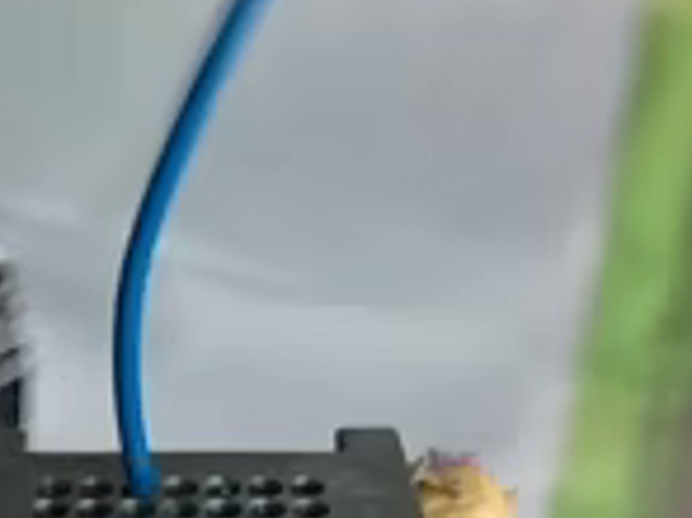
**Question:** What's the range from the camera to the spot at x=214, y=388, in centimeters? Round it. Number only.
**Answer:** 61

**Question:** Compute the depth of the spot at x=87, y=162 in camera coordinates. Use centimeters. Round it. Number only.
**Answer:** 56

**Question:** Find the distance between the spot at x=543, y=11 and the camera. Use centimeters. Round it. Number only.
**Answer:** 44

**Question:** depth of the spot at x=435, y=134
Use centimeters. Round it. Number only.
**Answer:** 48

**Question:** What's the camera's distance to the spot at x=458, y=379, in centimeters? Round it. Number only.
**Answer:** 55

**Question:** How much distance lies between the spot at x=458, y=379 and the spot at x=25, y=58, point to point, in centimeters? Round it. Number only.
**Answer:** 21

